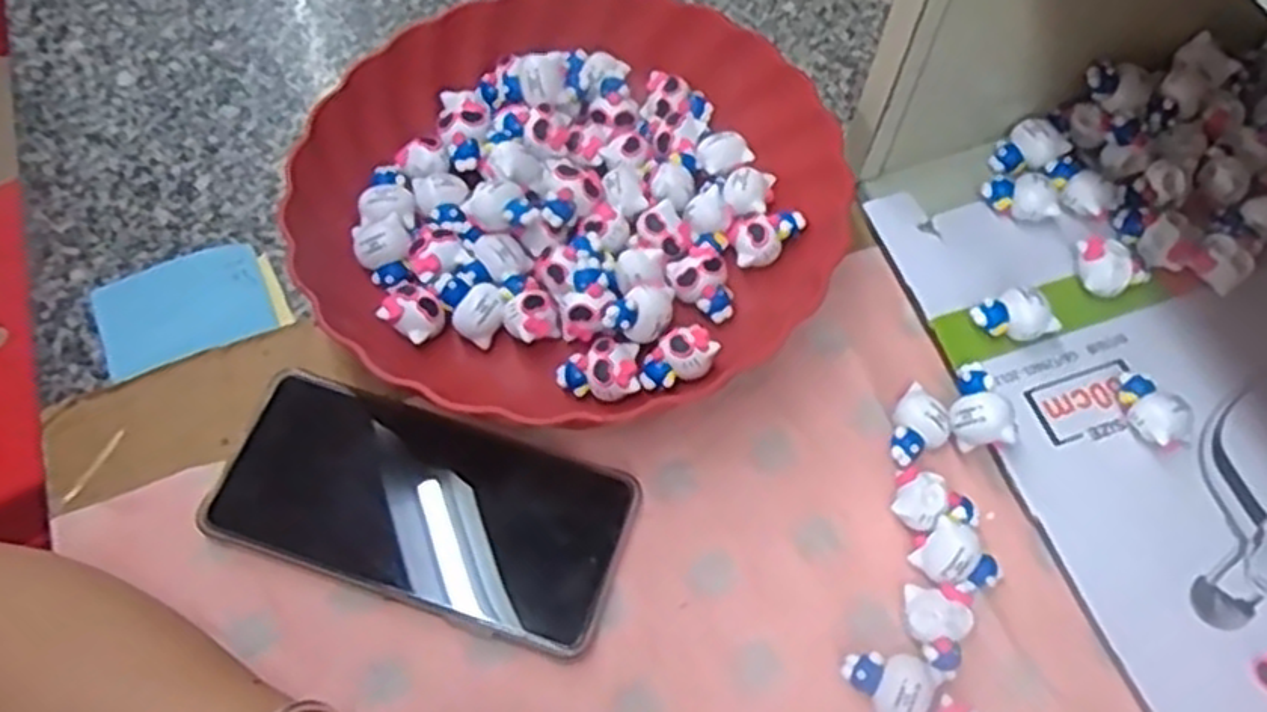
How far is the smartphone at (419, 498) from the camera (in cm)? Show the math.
Opposite edges: (238, 448), (613, 570)
True size across the line of sight ≈ 16.1 cm
Apparent size = √((613 - 238)² + (570 - 448)²) = 394 px
Focal length ≈ 980 px
Distance from the camera = focal length · true size / apparent size = 980 · 16.1 / 394 = 40.0 cm
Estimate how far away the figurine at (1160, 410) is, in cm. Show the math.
Opposite edges: (1117, 391), (1190, 438)
True size across the line of sight ≈ 3.7 cm
Apparent size = √((1190 - 1117)² + (438 - 391)²) = 87 px
Distance from the camera = focal length · true size / apparent size = 980 · 3.7 / 87 = 41.7 cm
